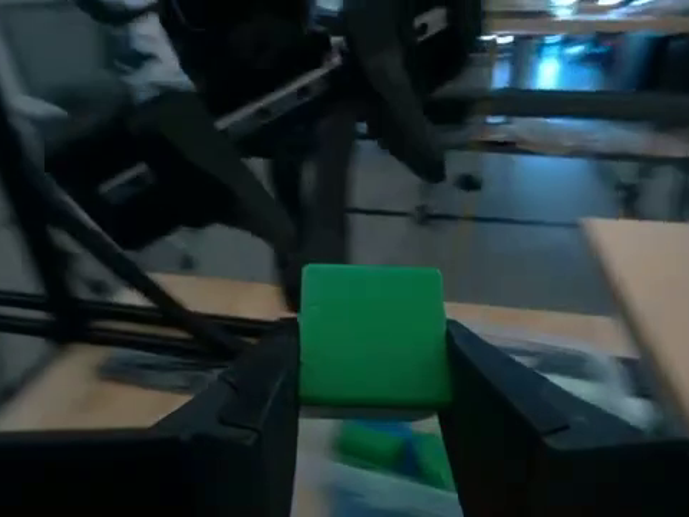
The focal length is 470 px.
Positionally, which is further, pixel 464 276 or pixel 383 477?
pixel 464 276

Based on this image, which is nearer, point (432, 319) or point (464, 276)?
point (432, 319)

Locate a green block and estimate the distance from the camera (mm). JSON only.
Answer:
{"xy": [373, 338], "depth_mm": 88}

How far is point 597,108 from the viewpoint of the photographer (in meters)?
2.156

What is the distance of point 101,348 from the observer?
0.625 meters

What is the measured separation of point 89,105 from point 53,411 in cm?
50.6

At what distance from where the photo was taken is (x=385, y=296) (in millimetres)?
92

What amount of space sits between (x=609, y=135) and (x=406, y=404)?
8.778ft

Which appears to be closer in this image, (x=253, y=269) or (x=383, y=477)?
(x=383, y=477)

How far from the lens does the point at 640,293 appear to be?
2.435ft

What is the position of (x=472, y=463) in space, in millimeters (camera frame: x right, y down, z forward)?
(22, 35, 80)

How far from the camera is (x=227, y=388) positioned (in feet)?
0.230

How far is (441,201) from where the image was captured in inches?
113.67

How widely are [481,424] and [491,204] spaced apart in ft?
9.569

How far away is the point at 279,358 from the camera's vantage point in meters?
0.082

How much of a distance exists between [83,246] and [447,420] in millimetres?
566

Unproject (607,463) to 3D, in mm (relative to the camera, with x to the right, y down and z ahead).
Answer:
(27, 21, 48)

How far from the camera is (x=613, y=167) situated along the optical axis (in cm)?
322.1
